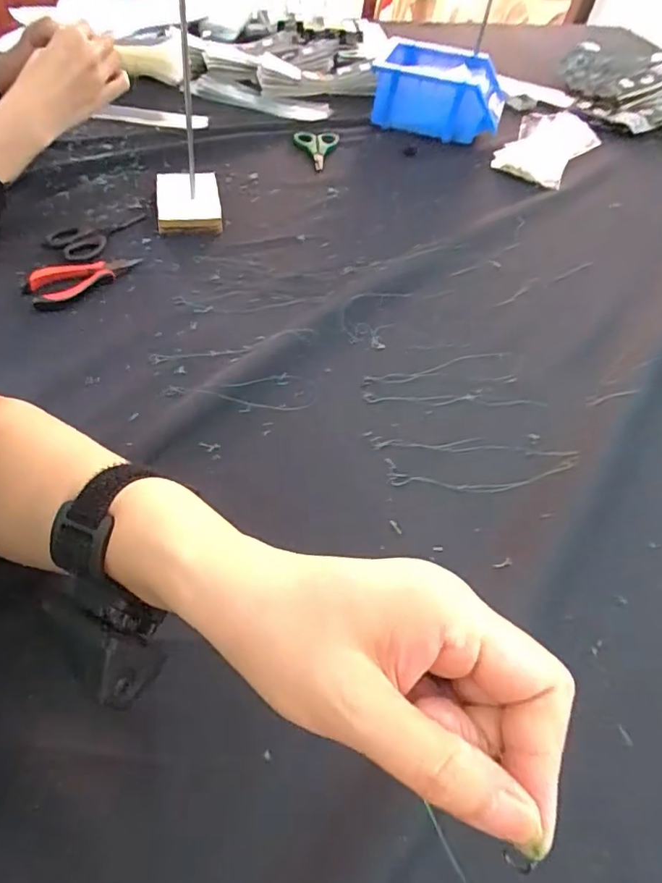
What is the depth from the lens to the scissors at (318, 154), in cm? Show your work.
Opposite edges: (292, 140), (339, 140)
Actual size across the line of sight: about 6.2 cm
Size in the image = 339 - 292 = 47 px
Focal length: about 550 px
Distance = focal length * actual size / size in the image = 550 * 6.2 / 47 = 72.6 cm
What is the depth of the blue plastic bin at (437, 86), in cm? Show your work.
Opposite edges: (374, 95), (505, 95)
Actual size across the line of sight: about 18.4 cm
Size in the image = 505 - 374 = 131 px
Distance = focal length * actual size / size in the image = 550 * 18.4 / 131 = 77.3 cm
